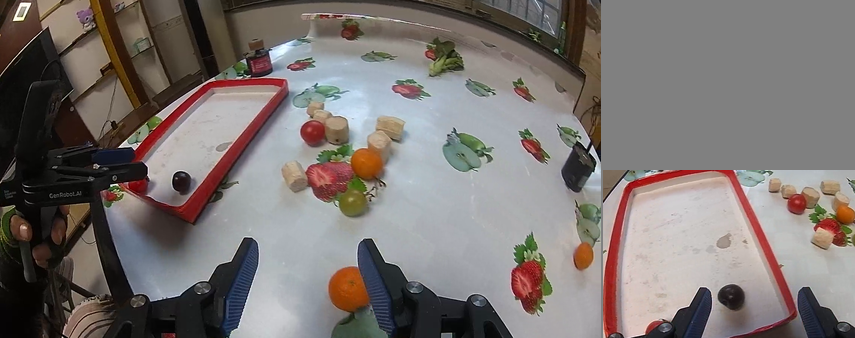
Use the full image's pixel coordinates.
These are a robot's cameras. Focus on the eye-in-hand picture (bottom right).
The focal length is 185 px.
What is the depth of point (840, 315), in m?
0.200
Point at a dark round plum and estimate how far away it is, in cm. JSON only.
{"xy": [731, 297], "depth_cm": 18.3}
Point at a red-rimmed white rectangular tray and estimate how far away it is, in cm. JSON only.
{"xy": [623, 214], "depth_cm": 24.7}
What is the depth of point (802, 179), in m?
0.374
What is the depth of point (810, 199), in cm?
29.7
